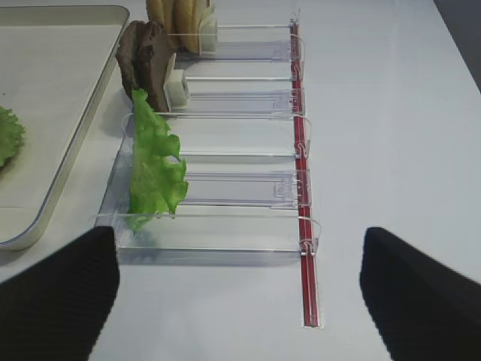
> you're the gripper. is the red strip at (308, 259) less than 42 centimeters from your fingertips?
Yes
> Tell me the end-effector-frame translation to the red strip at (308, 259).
5.5 centimeters to the right, then 10.6 centimeters down, then 15.4 centimeters forward
